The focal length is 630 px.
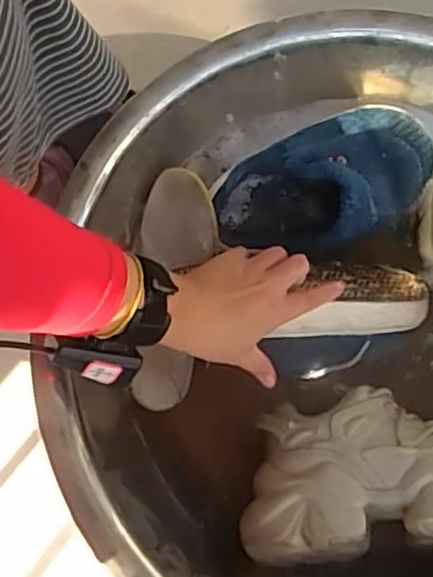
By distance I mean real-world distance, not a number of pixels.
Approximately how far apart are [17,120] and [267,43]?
0.287 meters

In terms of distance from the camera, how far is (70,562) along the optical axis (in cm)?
71.2

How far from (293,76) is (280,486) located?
39.4cm

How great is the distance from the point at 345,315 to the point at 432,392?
11.2 centimetres

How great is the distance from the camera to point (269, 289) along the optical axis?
0.558 metres

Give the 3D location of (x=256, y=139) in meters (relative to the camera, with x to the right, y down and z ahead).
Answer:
(0.046, -0.173, 0.709)

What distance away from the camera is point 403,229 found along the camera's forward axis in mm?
692

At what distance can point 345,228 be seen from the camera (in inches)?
25.24

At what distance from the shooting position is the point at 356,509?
56.4 centimetres

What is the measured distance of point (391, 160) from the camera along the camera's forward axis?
0.649 meters

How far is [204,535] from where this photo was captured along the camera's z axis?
2.054 ft

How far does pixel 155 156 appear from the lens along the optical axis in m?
0.642

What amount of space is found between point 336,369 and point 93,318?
0.961ft

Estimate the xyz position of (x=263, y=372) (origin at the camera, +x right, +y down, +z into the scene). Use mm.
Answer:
(41, 68, 592)

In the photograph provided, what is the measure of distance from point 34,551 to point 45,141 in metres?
0.419

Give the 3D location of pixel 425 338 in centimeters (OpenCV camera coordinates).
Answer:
(20.3, 4.2, 64.4)

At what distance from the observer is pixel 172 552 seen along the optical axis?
559mm

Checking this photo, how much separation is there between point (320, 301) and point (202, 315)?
12.5 cm
